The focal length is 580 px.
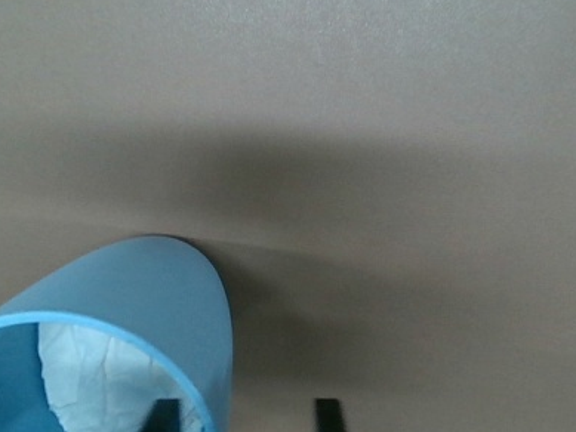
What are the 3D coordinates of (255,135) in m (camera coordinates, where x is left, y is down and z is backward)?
(0.013, -0.031, -0.222)

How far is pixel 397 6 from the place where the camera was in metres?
0.209

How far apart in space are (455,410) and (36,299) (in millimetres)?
185

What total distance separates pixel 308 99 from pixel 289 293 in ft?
0.261

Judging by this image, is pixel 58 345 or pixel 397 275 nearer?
pixel 58 345

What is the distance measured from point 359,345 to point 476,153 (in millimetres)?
93

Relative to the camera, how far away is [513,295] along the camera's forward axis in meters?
0.238

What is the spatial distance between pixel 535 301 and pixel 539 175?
53 mm

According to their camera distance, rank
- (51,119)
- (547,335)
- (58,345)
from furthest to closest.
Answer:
(547,335)
(51,119)
(58,345)

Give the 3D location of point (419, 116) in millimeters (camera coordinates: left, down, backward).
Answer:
(-50, -38, -219)

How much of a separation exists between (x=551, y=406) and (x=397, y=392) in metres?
0.068

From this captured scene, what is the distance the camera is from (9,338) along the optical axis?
0.186 metres

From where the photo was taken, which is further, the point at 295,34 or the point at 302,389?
the point at 302,389

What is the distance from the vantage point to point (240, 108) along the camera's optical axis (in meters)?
0.220

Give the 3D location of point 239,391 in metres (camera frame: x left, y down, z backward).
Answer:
(0.021, 0.077, -0.251)

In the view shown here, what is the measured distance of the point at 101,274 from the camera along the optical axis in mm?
170

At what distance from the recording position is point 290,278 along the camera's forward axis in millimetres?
237

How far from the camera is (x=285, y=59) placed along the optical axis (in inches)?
8.45

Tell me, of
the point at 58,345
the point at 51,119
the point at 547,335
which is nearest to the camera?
the point at 58,345

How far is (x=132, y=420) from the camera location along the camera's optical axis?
19.7 cm

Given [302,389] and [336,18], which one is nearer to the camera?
[336,18]

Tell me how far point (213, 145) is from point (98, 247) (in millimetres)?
65

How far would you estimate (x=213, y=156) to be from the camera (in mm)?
224
